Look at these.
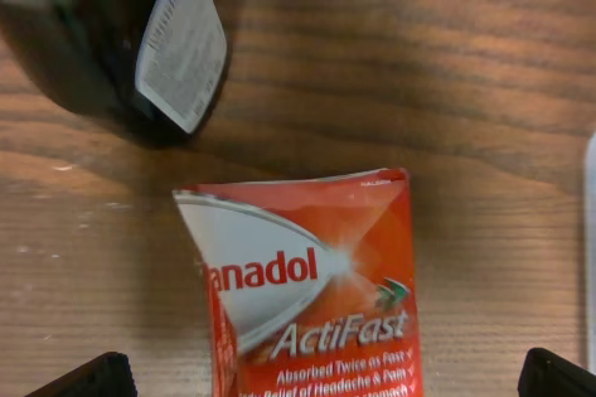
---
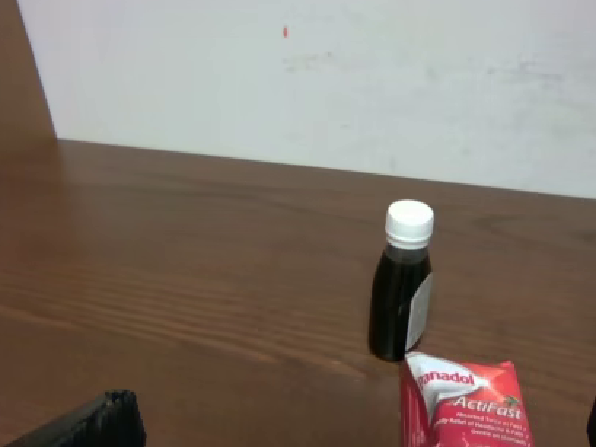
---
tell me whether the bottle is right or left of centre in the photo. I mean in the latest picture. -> Right
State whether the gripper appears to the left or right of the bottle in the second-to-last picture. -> Right
